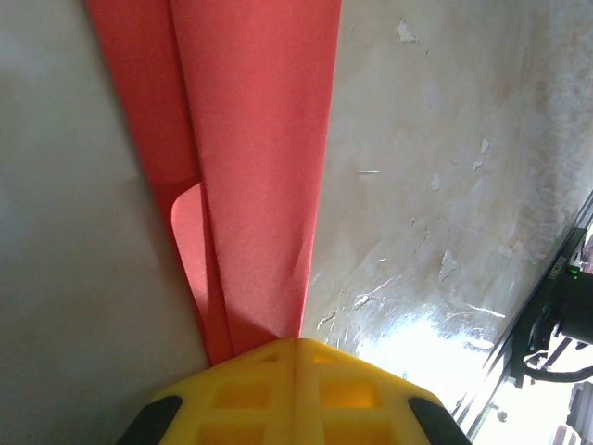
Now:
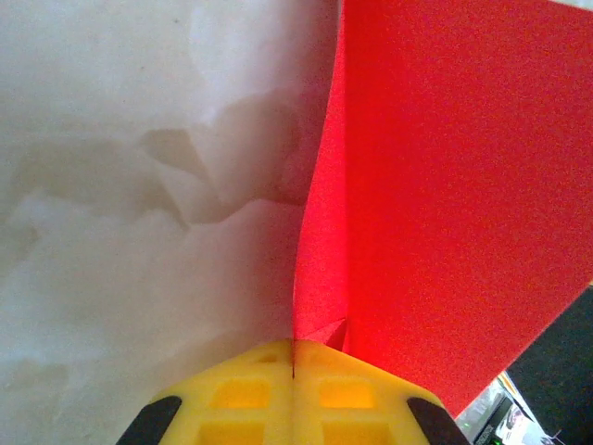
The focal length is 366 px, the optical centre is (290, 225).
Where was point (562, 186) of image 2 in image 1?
out of view
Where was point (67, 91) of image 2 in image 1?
out of view
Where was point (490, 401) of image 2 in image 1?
[559, 230]
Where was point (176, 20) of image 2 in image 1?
out of view
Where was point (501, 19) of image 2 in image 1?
out of view
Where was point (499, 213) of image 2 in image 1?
out of view
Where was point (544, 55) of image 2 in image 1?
out of view
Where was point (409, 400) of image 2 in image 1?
on the gripper
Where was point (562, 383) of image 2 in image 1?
out of view
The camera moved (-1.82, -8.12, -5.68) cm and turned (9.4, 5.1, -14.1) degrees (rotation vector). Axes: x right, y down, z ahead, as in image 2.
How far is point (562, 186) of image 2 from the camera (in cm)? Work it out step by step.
Match in image 1: out of view, so can't triangulate
Depth: about 8.3 cm
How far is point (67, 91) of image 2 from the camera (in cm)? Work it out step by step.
Match in image 1: out of view, so can't triangulate
Depth: about 5.6 cm
